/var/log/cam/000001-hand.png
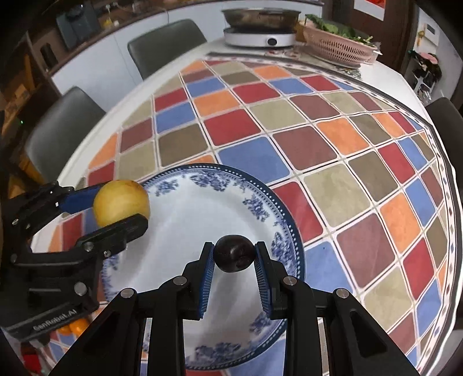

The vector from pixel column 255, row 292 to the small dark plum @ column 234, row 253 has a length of 6.3 centimeters.
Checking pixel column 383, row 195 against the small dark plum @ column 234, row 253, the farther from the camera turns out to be pixel column 383, row 195.
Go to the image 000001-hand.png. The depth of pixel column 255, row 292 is 14.3 centimeters.
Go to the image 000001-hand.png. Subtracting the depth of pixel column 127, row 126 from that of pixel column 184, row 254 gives -11.7 centimeters.
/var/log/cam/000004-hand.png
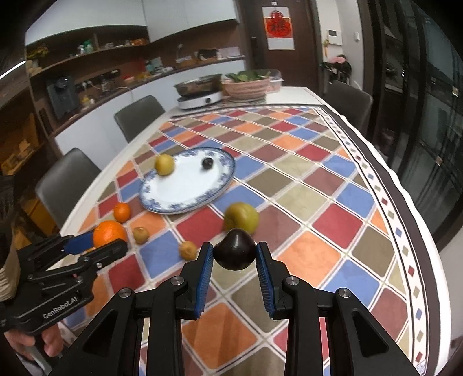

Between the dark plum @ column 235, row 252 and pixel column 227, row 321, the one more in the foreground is the dark plum @ column 235, row 252.
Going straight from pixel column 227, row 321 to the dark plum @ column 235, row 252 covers 12.6 centimeters.
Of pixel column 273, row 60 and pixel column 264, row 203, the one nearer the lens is pixel column 264, row 203.
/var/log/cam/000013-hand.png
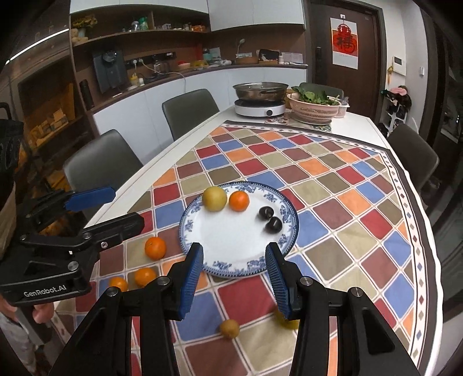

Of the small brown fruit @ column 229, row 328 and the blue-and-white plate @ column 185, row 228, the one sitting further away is the blue-and-white plate.
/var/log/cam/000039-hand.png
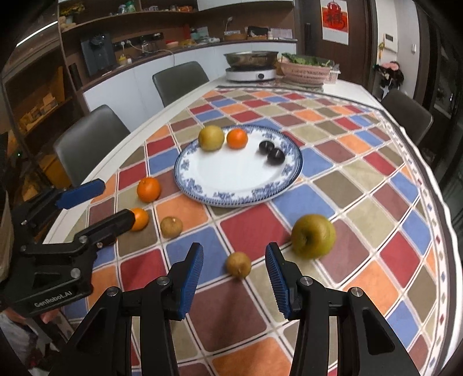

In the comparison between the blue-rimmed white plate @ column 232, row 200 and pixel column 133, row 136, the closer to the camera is the blue-rimmed white plate @ column 232, row 200.
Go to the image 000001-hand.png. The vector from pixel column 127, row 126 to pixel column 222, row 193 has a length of 26.0 centimeters.
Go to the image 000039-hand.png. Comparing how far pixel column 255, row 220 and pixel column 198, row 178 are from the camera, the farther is pixel column 198, row 178.
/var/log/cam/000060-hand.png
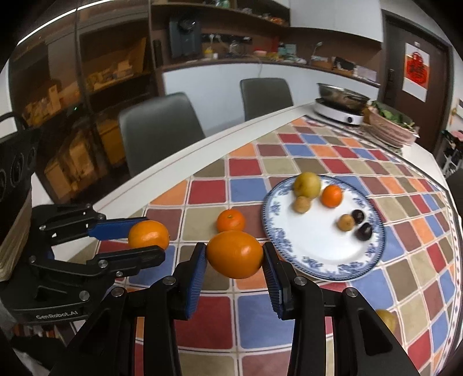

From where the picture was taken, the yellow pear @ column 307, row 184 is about 27.2 centimeters away.
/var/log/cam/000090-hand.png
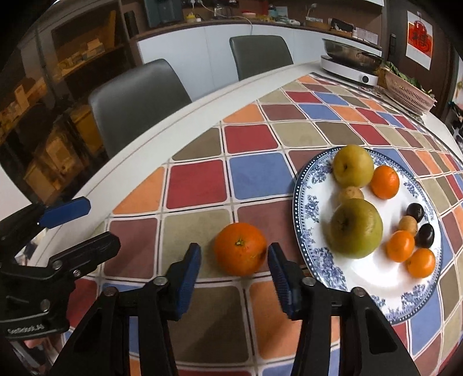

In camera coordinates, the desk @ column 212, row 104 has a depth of 33.0 centimeters.
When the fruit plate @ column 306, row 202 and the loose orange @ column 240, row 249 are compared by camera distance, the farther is the fruit plate.
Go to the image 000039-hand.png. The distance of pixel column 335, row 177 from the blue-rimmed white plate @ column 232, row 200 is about 17.5 centimeters.
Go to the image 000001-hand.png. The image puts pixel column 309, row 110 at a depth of 24.7 centimeters.
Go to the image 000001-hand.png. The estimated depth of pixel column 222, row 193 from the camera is 18.6 centimeters.
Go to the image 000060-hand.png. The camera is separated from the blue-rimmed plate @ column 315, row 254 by 21.7 centimeters.
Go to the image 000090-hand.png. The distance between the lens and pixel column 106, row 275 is 13.9 centimeters.
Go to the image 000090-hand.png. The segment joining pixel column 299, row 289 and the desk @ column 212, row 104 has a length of 35.9 centimeters.
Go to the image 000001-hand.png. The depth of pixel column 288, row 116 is 24.2 centimeters.
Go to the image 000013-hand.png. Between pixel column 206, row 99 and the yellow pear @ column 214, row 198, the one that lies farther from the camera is pixel column 206, row 99.
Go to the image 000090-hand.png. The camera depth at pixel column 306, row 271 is 13.1 centimeters.
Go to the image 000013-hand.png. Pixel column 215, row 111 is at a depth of 99.8 centimeters.
